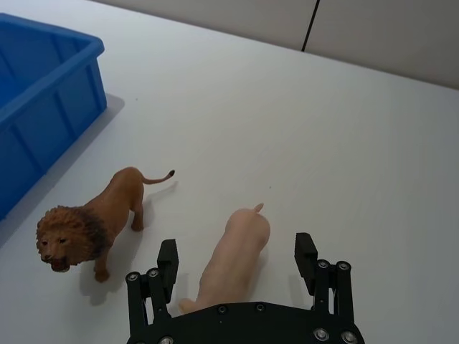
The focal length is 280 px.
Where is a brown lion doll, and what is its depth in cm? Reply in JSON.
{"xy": [74, 234], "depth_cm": 14.4}
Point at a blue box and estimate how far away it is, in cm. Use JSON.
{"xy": [51, 89], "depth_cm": 21.7}
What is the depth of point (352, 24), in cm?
40.7
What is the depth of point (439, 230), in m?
0.246
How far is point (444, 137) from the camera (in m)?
0.335
